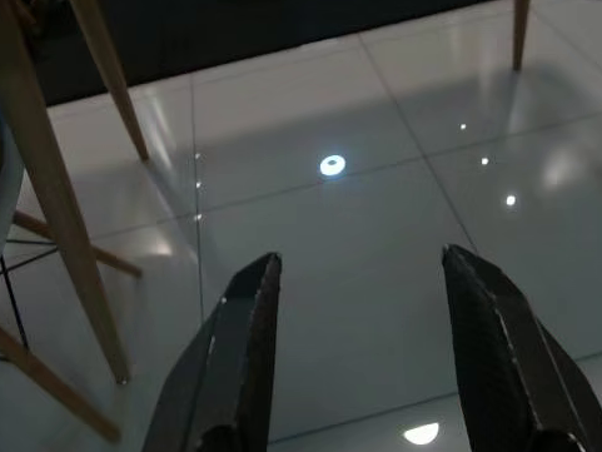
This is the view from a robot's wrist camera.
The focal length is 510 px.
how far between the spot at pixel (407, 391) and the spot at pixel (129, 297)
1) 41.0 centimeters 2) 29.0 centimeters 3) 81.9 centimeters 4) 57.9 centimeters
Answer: 4) 57.9 centimeters
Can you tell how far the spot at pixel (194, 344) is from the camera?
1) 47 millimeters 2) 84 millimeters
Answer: 2) 84 millimeters
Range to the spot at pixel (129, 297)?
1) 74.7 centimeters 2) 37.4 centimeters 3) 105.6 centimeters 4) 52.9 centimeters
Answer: 3) 105.6 centimeters
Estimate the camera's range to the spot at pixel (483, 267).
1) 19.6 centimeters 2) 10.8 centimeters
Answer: 2) 10.8 centimeters
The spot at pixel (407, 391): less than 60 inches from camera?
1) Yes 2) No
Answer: 1) Yes
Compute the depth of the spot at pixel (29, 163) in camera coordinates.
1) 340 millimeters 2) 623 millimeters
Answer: 2) 623 millimeters
